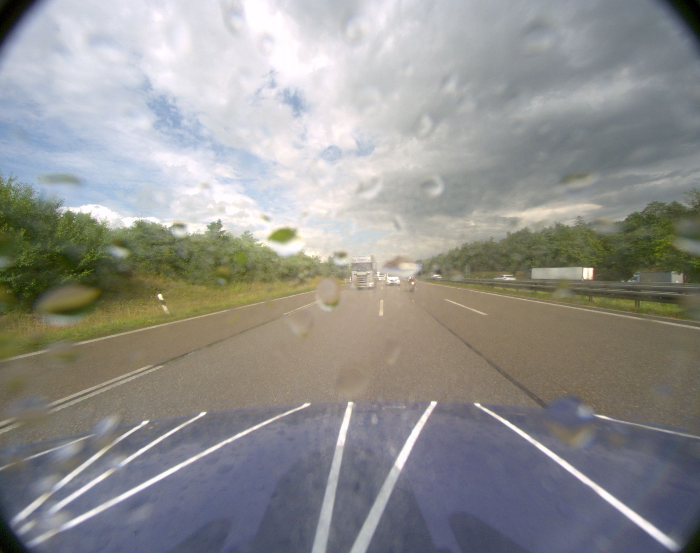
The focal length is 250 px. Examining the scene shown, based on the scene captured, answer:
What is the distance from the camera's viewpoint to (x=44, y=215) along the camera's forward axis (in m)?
11.0

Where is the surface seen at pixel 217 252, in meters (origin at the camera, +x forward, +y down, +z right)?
(22.76, -2.43, -12.40)

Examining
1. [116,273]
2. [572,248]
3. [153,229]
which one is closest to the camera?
[116,273]

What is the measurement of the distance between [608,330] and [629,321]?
299cm

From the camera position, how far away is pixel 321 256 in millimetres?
74410

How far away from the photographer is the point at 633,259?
165 feet

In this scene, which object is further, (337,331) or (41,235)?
(41,235)

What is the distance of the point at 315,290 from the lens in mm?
29455

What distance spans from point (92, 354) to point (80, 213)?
11.0 m

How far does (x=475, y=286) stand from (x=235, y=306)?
819 inches

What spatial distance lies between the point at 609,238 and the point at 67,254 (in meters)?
90.9

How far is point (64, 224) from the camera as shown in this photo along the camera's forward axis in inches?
519

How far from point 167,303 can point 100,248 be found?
16.0 feet

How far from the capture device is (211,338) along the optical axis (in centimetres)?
698

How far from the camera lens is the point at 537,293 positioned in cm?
1478

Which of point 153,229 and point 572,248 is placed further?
point 572,248

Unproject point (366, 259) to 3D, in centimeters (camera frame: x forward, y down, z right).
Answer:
(2786, -221, 166)

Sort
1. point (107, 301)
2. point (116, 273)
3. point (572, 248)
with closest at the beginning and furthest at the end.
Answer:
point (107, 301) < point (116, 273) < point (572, 248)

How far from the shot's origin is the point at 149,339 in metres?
7.05

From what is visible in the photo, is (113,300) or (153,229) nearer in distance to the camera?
(113,300)

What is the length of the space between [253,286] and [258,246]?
9.36 metres

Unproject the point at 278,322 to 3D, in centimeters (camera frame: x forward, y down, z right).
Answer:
(911, 159, -271)

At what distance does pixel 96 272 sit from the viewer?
13.0 m
